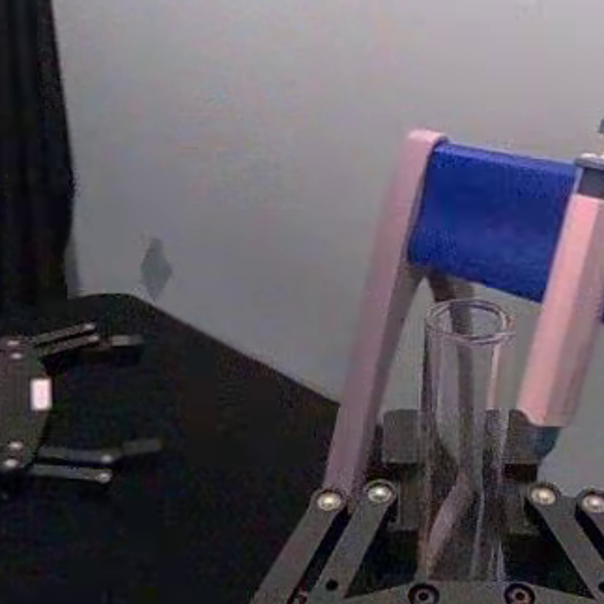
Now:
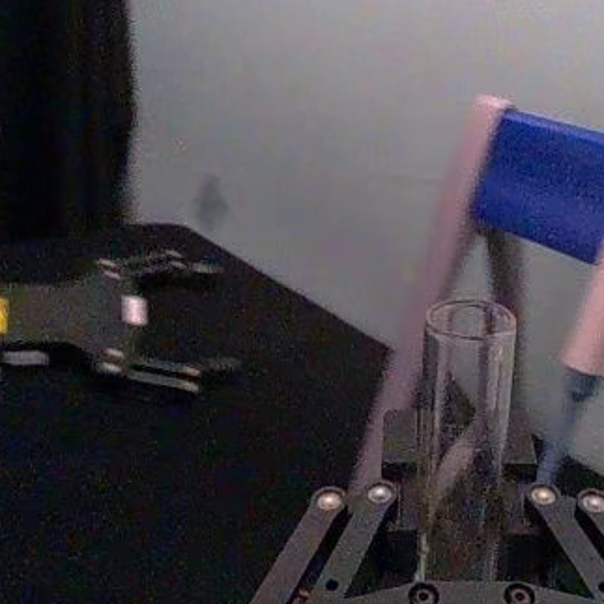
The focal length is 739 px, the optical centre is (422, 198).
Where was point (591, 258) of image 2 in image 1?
[537, 295]
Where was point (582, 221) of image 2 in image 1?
[524, 256]
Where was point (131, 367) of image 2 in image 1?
[33, 460]
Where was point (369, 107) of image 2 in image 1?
[307, 154]
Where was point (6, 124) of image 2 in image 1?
out of view
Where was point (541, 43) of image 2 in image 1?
[476, 73]
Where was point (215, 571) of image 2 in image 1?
out of view
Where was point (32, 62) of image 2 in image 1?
out of view
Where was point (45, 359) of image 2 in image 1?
out of view
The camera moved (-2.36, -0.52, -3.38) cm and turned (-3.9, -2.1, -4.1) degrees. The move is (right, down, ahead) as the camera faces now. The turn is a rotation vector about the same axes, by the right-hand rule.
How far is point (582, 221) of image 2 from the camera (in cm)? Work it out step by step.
Match in image 1: (524, 256)
Lens distortion: small
Without the rotation = (524, 256) rotated by (3.9, 2.1, 4.1) degrees = (549, 214)
Parallax in x = 549 - 582 = -33 px
Pixels from centre = 549 - 422 = 127 px
Depth = (focal length × move right - pixels from centre × move ahead) / parallax = (739 × (-2.36) - 127 × (-3.38)) / (-33) = (-1744.04 - (-429.26)) / (-33) = -1314.78 / (-33) = 39.8 cm
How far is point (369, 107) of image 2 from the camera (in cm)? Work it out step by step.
Match in image 1: (307, 154)
Lens distortion: small
Without the rotation = (307, 154) rotated by (3.9, 2.1, 4.1) degrees = (339, 96)
Parallax in x = 339 - 369 = -30 px
Pixels from centre = 339 - 422 = -83 px
Depth = (focal length × move right - pixels from centre × move ahead) / parallax = (739 × (-2.36) - (-83) × (-3.38)) / (-30) = (-1744.04 - 280.54) / (-30) = -2024.58 / (-30) = 67.5 cm
